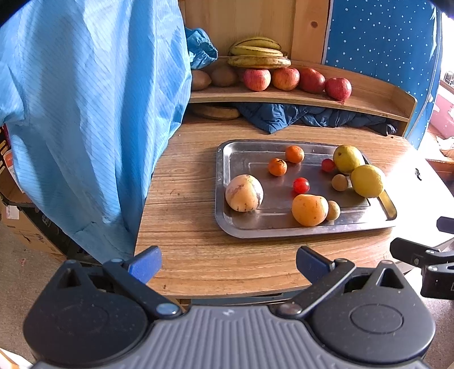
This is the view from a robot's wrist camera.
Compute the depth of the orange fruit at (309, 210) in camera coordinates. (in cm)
Its depth is about 23.8 cm.
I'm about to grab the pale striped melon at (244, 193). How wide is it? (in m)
0.049 m, roughly.
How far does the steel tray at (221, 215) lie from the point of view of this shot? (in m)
Looks like 0.258 m.
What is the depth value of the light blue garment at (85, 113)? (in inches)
It's roughly 7.4 in from the lens.
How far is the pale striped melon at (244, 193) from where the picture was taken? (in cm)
I'd say 25.3 cm.
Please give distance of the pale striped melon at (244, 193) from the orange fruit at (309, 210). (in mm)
Just about 82 mm.
